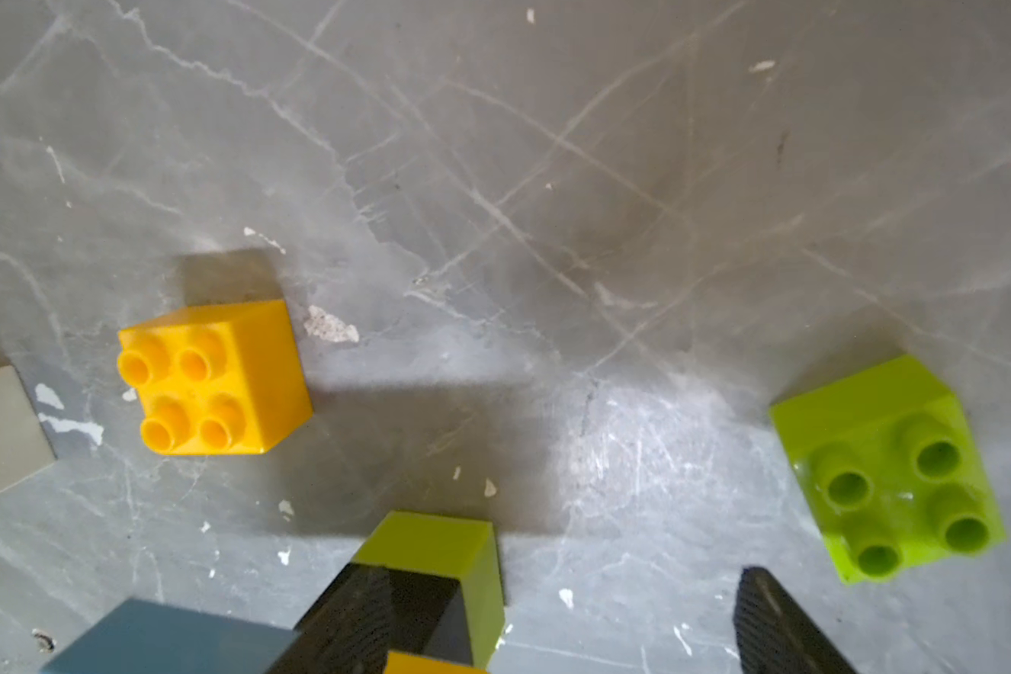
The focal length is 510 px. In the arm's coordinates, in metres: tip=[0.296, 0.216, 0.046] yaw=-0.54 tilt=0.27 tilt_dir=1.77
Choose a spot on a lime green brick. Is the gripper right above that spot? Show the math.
Lime green brick: at (874, 434)
Where the gripper would land: (585, 468)
Offset right in the image ≈ 0.057 m
Offset up in the image ≈ 0.026 m
Image right, in the arm's axes = (cos(yaw), sin(yaw)) = (cos(-0.54), sin(-0.54)) = (0.858, -0.514)
Image up, in the arm's axes = (-sin(yaw), cos(yaw)) = (0.514, 0.858)
Move = offset right × image right + offset up × image up = 0.057 × (0.858, -0.514) + 0.026 × (0.514, 0.858) = (0.062, -0.007) m
Target = tip + move = (0.296, 0.216) + (0.062, -0.007) = (0.358, 0.209) m
Length of the move = √(0.062² + (-0.007)²) = 0.062 m
Lined up (within 0.02 m)? 0.062 ≥ 0.02, so no
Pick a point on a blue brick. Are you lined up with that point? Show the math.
Blue brick: at (162, 666)
Where the gripper would land: (585, 468)
Offset right in the image ≈ -0.074 m
Offset up in the image ≈ -0.015 m
Image right, in the arm's axes = (cos(yaw), sin(yaw)) = (cos(-0.54), sin(-0.54)) = (0.858, -0.514)
Image up, in the arm's axes = (-sin(yaw), cos(yaw)) = (0.514, 0.858)
Move = offset right × image right + offset up × image up = -0.074 × (0.858, -0.514) + (-0.015) × (0.514, 0.858) = (-0.071, 0.025) m
Target = tip + move = (0.296, 0.216) + (-0.071, 0.025) = (0.225, 0.241) m
Length of the move = √((-0.071)² + 0.025²) = 0.075 m
Lined up (within 0.02 m)? 0.075 ≥ 0.02, so no
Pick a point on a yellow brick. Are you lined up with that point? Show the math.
Yellow brick: at (208, 361)
Where the gripper would land: (585, 468)
Offset right in the image ≈ -0.084 m
Offset up in the image ≈ 0.030 m
Image right, in the arm's axes = (cos(yaw), sin(yaw)) = (cos(-0.54), sin(-0.54)) = (0.858, -0.514)
Image up, in the arm's axes = (-sin(yaw), cos(yaw)) = (0.514, 0.858)
Move = offset right × image right + offset up × image up = -0.084 × (0.858, -0.514) + 0.030 × (0.514, 0.858) = (-0.057, 0.069) m
Target = tip + move = (0.296, 0.216) + (-0.057, 0.069) = (0.239, 0.285) m
Length of the move = √((-0.057)² + 0.069²) = 0.089 m
Lined up (within 0.02 m)? 0.089 ≥ 0.02, so no
